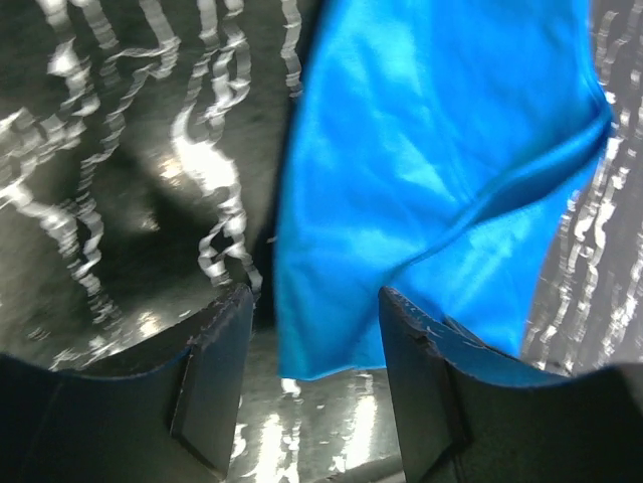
**In terms of depth, which comes first from the camera: point (396, 395) or point (124, 324)?**
Point (396, 395).

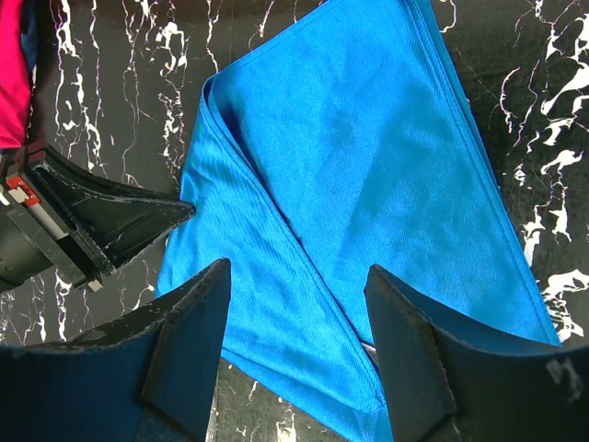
**In terms of depth, which comes first from the camera: point (205, 354) or point (329, 78)?**
Point (205, 354).

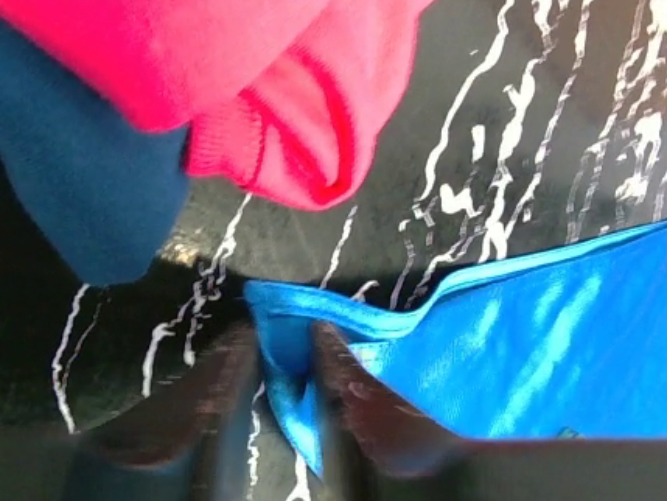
**In terms of depth, which comes first from the camera: point (664, 30) or point (526, 266)?**
Point (526, 266).

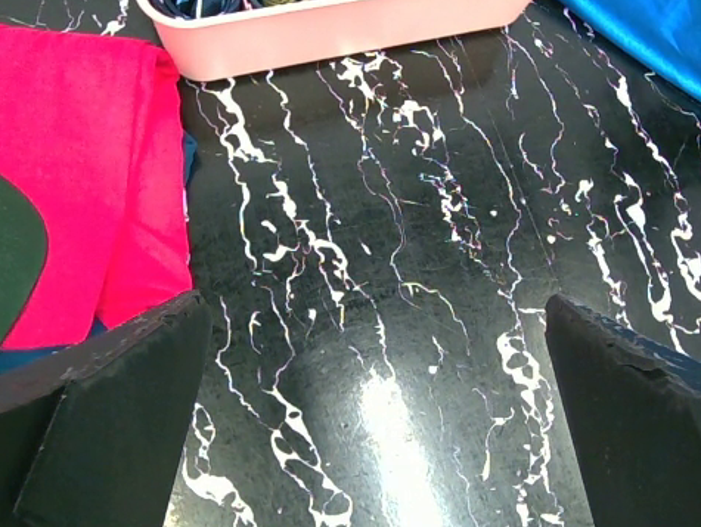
**In terms of depth, which comes first from the camera: point (474, 40) or point (117, 380)?**
Point (117, 380).

